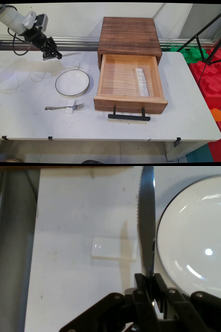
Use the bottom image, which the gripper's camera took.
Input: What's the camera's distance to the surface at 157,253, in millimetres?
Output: 322 millimetres
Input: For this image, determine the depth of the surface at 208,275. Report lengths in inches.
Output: 11.9 inches
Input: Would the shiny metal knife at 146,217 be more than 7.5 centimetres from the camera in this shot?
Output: yes
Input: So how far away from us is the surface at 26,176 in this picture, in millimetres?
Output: 402 millimetres
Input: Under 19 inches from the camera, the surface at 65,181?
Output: yes
